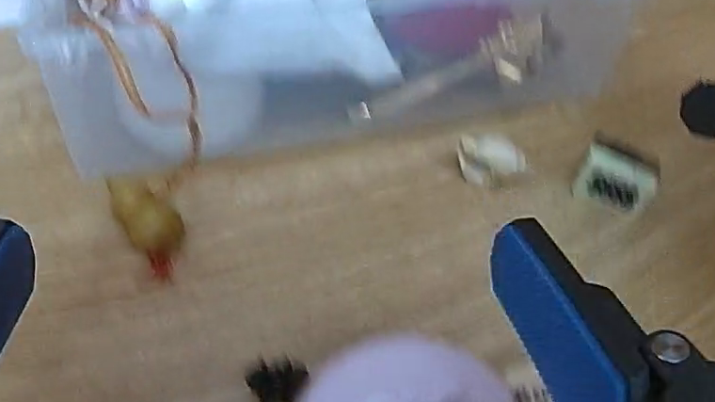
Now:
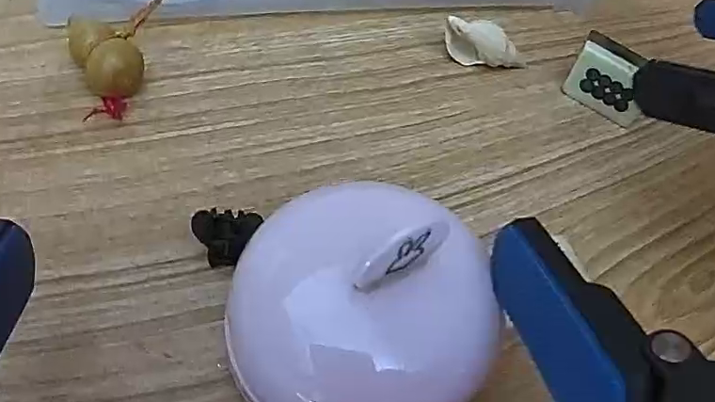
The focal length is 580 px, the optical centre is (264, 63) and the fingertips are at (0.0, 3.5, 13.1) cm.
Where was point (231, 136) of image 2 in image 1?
[270, 283]
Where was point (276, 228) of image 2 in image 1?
[323, 380]
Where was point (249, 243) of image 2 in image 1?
[299, 395]
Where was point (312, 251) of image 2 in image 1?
[355, 392]
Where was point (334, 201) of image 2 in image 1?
[374, 352]
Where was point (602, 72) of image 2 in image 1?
[607, 173]
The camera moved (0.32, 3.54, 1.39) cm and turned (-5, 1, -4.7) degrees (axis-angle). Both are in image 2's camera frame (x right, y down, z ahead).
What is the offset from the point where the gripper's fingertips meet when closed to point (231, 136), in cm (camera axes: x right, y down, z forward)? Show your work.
In image 1: (270, 283)
Lens distortion: too large to triangulate
Estimated depth ~ 18.1 cm
Right of the camera = (x - centre x) * depth / focal length = (231 - 264) * 18.1 / 580 = -1.0 cm
Down from the camera = (y - centre y) * depth / focal length = (136 - 63) * 18.1 / 580 = 2.3 cm
Offset = (right, down, depth) - fingertips = (-1.0, 2.3, 18.1) - (0.0, 3.5, 13.1) = (-1.0, -1.2, 5.0) cm
Would closing now pinch that exact spot? no
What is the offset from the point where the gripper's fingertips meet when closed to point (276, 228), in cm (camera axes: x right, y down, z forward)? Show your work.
In image 1: (323, 380)
Lens distortion: too large to triangulate
Estimated depth ~ 11.8 cm
Right of the camera = (x - centre x) * depth / focal length = (276 - 264) * 11.8 / 580 = 0.2 cm
Down from the camera = (y - centre y) * depth / focal length = (228 - 63) * 11.8 / 580 = 3.4 cm
Offset = (right, down, depth) - fingertips = (0.2, 3.4, 11.8) - (0.0, 3.5, 13.1) = (0.2, -0.1, -1.3) cm
Would closing now pinch that exact spot? yes
